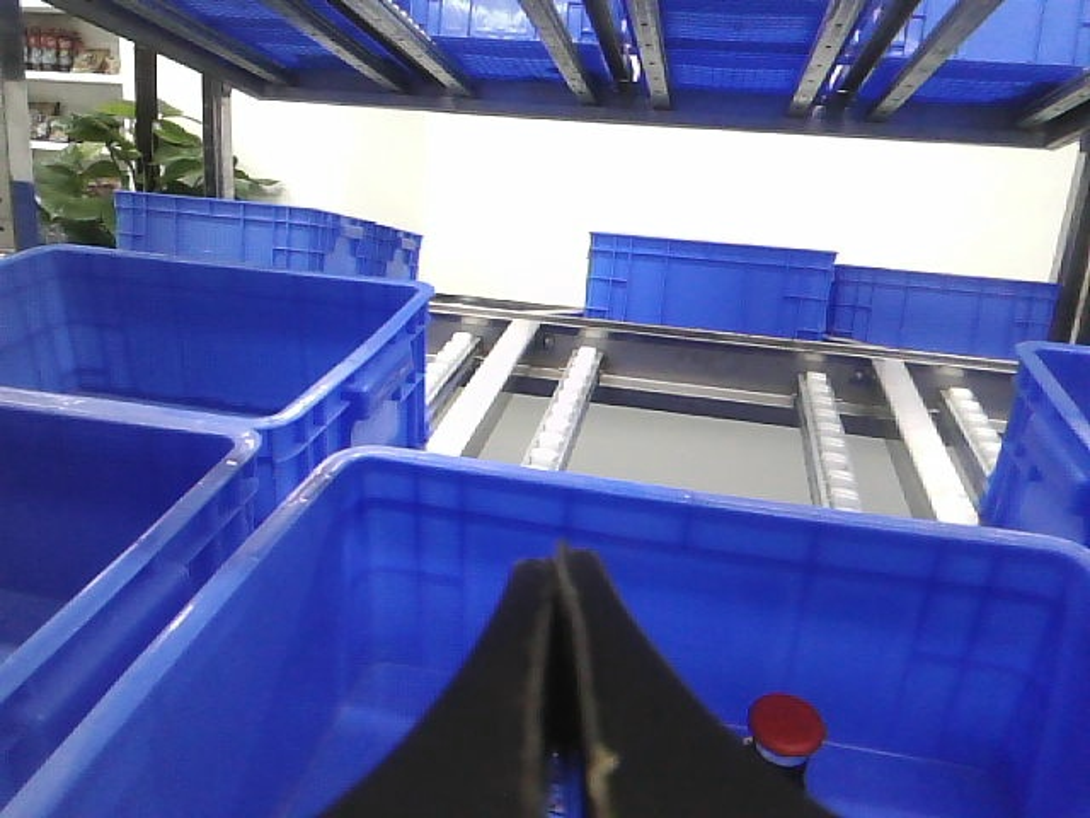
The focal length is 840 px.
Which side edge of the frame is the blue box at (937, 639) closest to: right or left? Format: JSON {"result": "right"}
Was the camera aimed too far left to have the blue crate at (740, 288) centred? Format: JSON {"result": "yes"}
